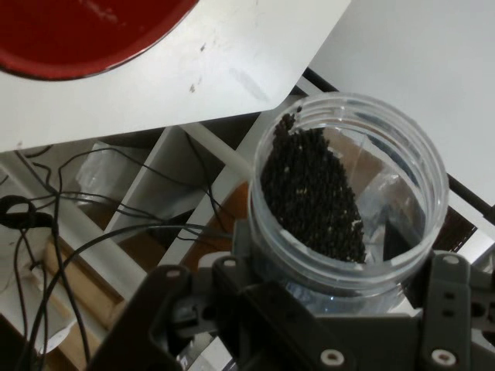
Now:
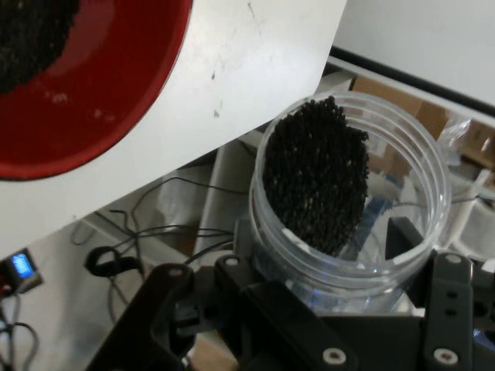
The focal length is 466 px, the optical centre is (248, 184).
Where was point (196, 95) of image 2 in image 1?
[181, 61]
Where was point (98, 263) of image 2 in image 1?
[9, 211]
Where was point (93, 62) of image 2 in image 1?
out of view
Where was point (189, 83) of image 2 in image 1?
[179, 47]
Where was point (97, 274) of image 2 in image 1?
[7, 224]
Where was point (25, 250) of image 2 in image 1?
out of view
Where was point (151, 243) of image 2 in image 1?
[71, 207]
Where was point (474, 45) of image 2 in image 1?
[429, 104]
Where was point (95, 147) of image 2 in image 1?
[89, 67]
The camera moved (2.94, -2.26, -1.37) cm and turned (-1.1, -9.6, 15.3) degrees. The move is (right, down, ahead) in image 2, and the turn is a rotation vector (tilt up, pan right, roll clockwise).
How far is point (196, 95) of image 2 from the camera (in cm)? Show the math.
Same point in image 1: (181, 61)
Lens distortion: small
Corrected for the turn = (181, 61) rotated by (1.1, 9.6, -15.3) degrees = (228, 65)
Parallax in x = 228 - 196 = 32 px
Pixels from centre = 228 - 248 = -20 px
Depth = (focal length * move right - pixels from centre * move ahead) / parallax = (466 * 2.94 - (-20) * (-1.37)) / 32 = (1370.04 - 27.4) / 32 = 1342.64 / 32 = 42.0 cm
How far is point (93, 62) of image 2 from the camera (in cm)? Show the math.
Same point in image 1: out of view, so can't triangulate
Depth: about 25.6 cm
